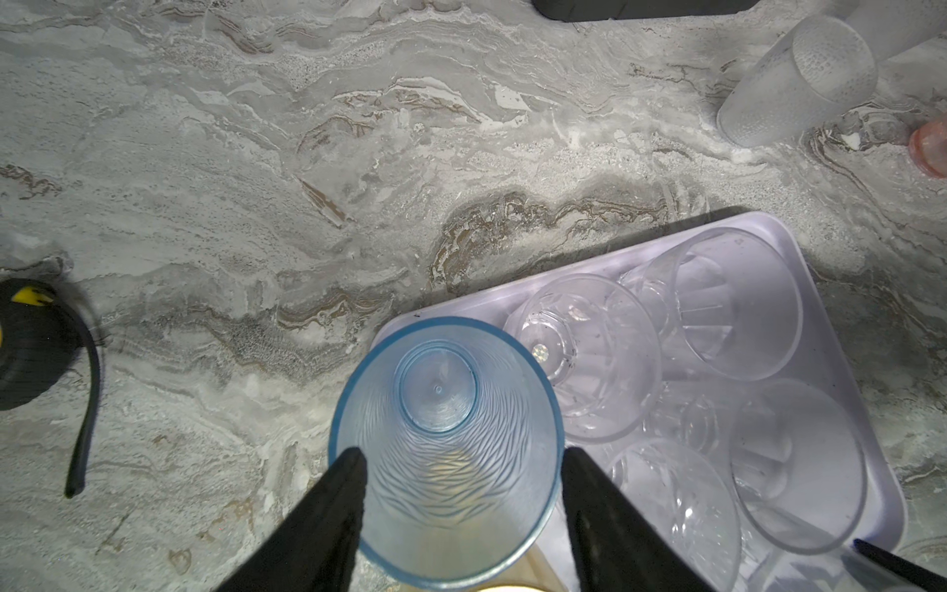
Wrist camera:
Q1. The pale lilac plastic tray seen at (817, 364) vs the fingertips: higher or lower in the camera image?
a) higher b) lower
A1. a

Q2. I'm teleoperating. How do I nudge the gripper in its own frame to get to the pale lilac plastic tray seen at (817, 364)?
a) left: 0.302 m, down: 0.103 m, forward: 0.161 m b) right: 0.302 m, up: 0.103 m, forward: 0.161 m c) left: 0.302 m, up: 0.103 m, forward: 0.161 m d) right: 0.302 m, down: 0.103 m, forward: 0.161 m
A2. d

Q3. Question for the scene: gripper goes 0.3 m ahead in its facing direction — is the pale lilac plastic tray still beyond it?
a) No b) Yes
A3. a

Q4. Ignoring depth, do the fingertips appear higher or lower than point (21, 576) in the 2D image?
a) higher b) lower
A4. a

